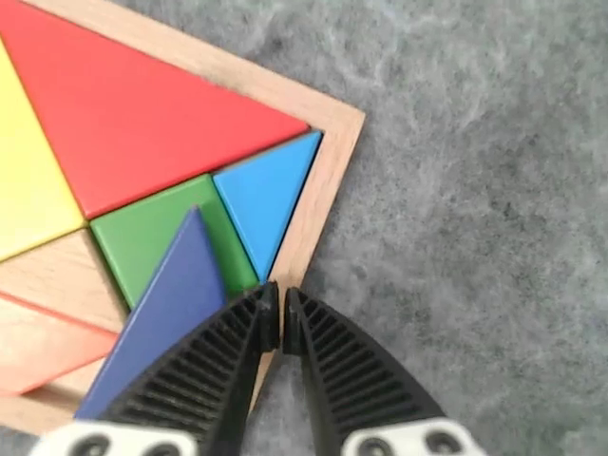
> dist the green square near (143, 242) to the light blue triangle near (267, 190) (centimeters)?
Straight line: 3.8 centimeters.
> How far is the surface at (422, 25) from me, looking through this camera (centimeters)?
14.2 centimeters, roughly.
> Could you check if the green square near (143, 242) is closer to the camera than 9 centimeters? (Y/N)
N
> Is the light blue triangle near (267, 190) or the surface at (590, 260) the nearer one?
The light blue triangle near (267, 190).
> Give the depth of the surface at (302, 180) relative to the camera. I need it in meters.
0.130 meters or so.
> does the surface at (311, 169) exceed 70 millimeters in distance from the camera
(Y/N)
Y
